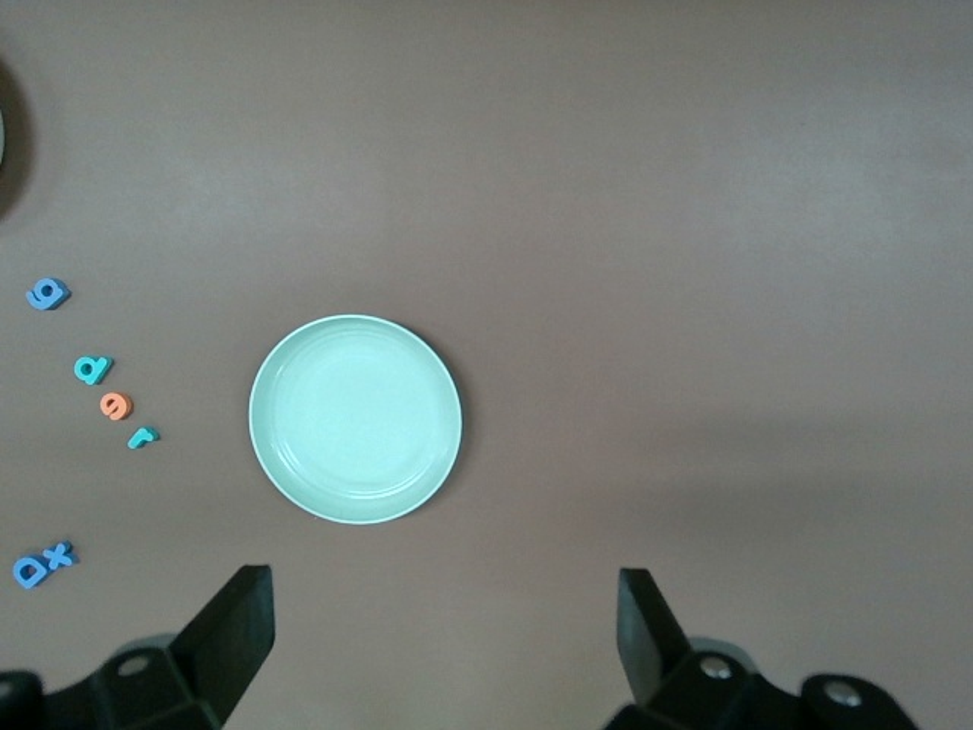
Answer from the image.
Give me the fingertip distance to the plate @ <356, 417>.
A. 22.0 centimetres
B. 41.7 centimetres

B. 41.7 centimetres

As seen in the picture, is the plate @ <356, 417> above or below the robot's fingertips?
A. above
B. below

A. above

